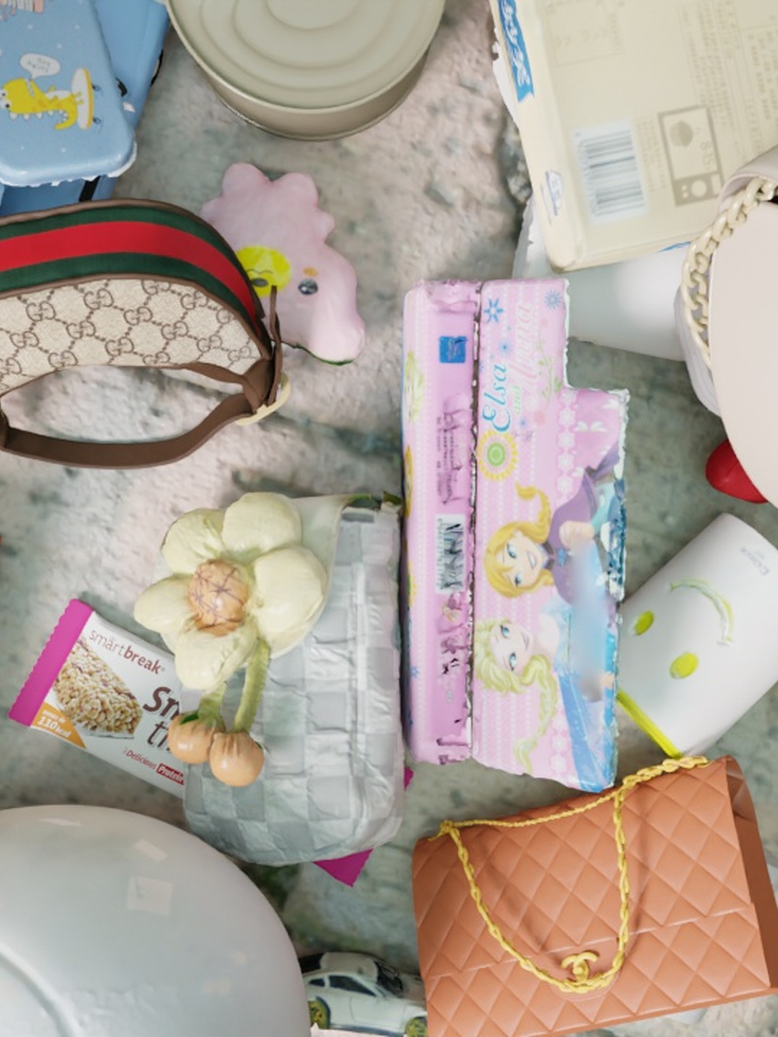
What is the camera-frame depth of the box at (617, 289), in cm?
64.6
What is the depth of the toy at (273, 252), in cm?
64.2
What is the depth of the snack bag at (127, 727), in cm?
67.5
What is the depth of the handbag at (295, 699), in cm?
61.0
